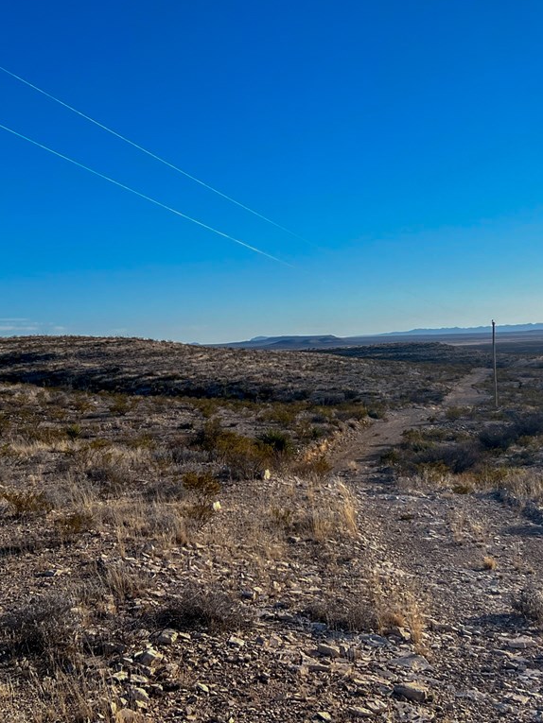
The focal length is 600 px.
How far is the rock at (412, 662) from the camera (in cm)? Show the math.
Edge pixels: (389, 663), (429, 663)
Actual size ≈ 33.1 cm
Apparent size = 429 − 389 = 40 px
Distance = focal length × actual size / apparent size = 600 × 33.1 / 40 = 496.5 cm
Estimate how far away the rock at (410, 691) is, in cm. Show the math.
Edge pixels: (392, 688), (428, 695)
Actual size ≈ 27.1 cm
Apparent size = √((428 − 392)² + (695 − 688)²) = 37 px
Distance = focal length × actual size / apparent size = 600 × 27.1 / 37 = 439.5 cm
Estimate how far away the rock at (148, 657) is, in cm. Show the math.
Edge pixels: (133, 657), (163, 657)
Actual size ≈ 24.1 cm
Apparent size = 163 − 133 = 30 px
Distance = focal length × actual size / apparent size = 600 × 24.1 / 30 = 482.0 cm
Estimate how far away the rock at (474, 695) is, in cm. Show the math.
Edge pixels: (455, 692), (489, 697)
Actual size ≈ 26.7 cm
Apparent size = √((489 − 455)² + (697 − 692)²) = 34 px
Distance = focal length × actual size / apparent size = 600 × 26.7 / 34 = 471.2 cm
